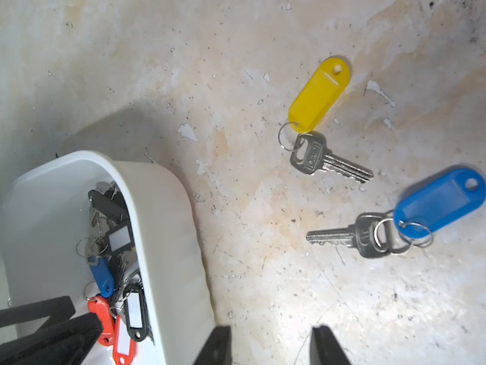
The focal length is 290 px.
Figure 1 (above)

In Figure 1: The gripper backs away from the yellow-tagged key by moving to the left.
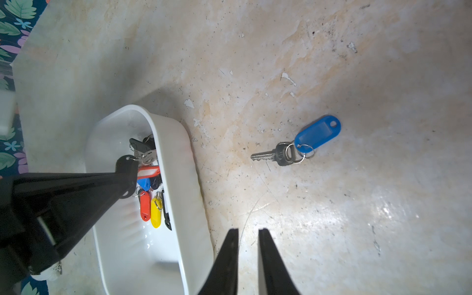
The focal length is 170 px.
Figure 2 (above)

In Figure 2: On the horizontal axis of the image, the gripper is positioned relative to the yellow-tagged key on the right.
